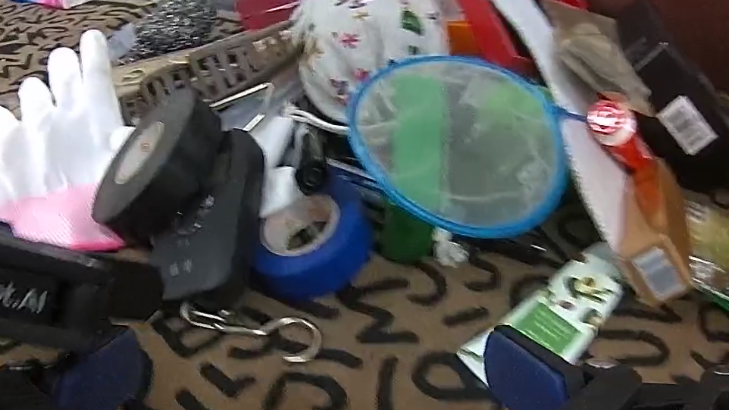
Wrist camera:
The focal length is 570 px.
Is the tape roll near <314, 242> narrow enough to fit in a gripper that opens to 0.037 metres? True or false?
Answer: false
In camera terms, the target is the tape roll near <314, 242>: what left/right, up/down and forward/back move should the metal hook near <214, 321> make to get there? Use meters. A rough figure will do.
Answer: right by 0.04, up by 0.03 and forward by 0.01
